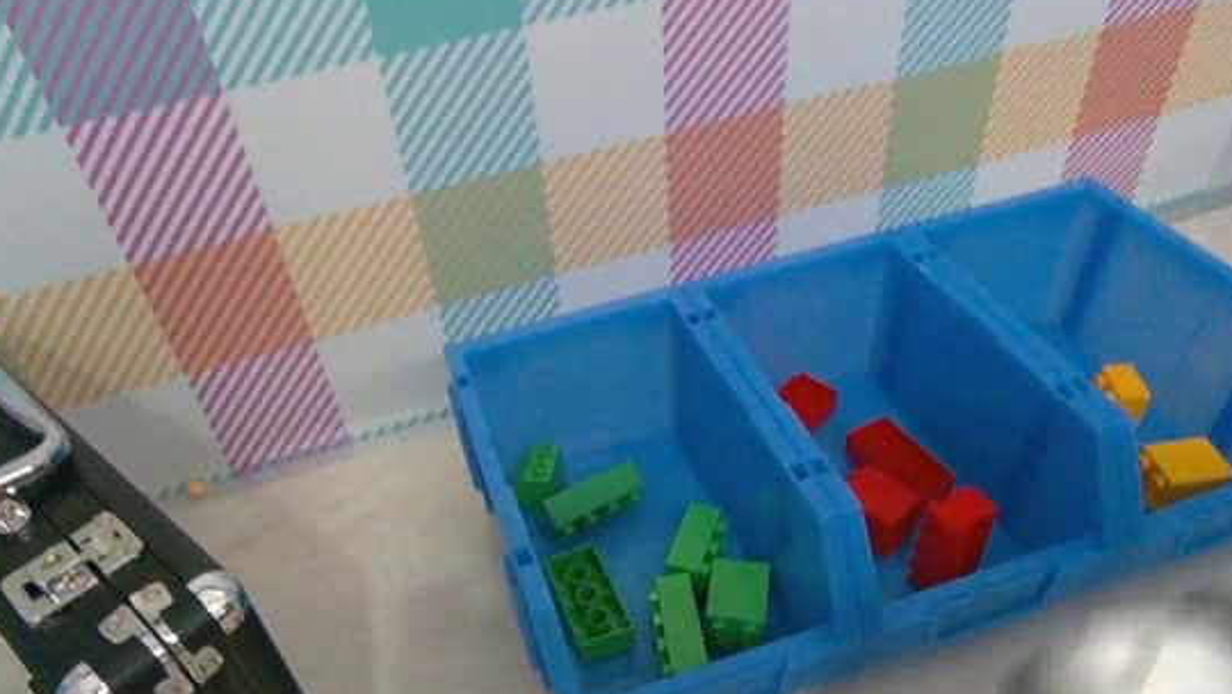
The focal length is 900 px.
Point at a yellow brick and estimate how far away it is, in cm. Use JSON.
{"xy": [1130, 382], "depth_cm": 57.1}
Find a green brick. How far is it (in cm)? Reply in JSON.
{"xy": [603, 631], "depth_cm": 49.3}
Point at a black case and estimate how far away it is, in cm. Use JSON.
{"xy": [131, 631], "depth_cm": 28.2}
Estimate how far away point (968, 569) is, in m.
0.499
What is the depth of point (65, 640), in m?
0.281
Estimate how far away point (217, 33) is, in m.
0.476
